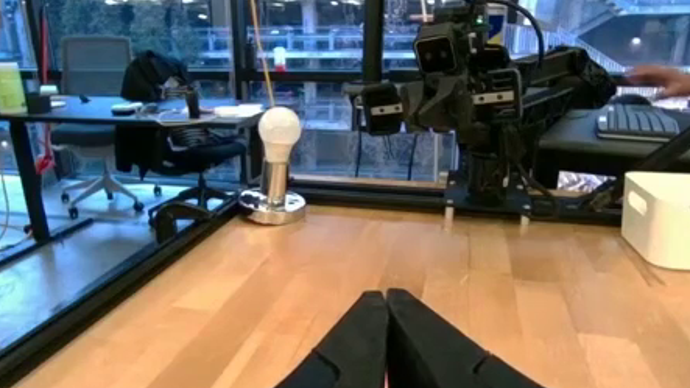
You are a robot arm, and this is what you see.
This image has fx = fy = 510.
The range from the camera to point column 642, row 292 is 52 centimetres.
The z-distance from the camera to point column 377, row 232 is 69 centimetres.
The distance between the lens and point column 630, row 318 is 47 centimetres.
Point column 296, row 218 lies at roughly 74 centimetres from the camera.
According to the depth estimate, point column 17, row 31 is 390 centimetres from the camera.
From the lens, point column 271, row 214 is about 72 centimetres away.
